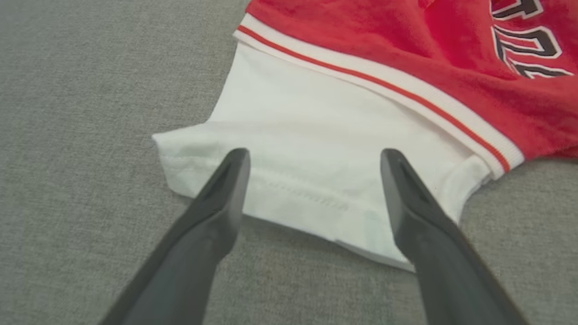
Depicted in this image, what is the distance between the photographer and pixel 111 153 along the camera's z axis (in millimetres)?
161

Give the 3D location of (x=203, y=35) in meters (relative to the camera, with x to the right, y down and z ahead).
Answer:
(-0.055, -0.082, 0.210)

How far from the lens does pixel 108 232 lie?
0.14 m

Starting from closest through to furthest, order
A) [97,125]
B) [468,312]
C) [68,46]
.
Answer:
[468,312]
[97,125]
[68,46]

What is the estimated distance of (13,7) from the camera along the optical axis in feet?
0.86

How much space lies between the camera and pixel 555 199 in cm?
13.6

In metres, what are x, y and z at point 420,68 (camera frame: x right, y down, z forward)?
(0.064, -0.046, 0.154)

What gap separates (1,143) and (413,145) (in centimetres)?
20.4

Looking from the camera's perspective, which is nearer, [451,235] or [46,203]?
[451,235]

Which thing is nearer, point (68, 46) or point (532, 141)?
point (532, 141)

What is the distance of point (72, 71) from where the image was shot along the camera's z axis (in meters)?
0.20

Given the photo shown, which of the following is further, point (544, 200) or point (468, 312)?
point (544, 200)

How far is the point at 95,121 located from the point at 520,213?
20.6 centimetres

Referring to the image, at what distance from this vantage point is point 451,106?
0.14 m

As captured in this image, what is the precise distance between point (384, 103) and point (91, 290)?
0.15m

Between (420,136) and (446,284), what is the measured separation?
92 millimetres

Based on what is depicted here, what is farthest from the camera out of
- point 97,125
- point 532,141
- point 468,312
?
point 97,125

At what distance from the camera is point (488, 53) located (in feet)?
0.51

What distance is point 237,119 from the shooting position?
16.2 centimetres

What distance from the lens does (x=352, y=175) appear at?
0.13 meters

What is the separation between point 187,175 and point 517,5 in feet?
0.70

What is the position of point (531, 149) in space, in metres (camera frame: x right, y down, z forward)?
(0.104, -0.005, 0.135)
